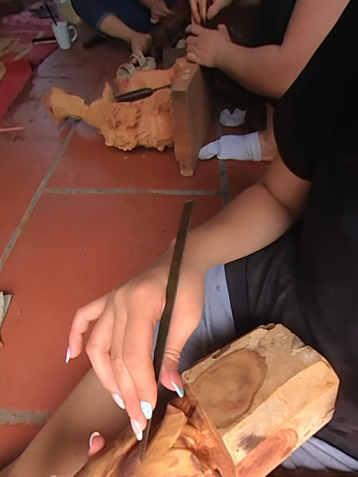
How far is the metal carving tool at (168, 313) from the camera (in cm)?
18.9
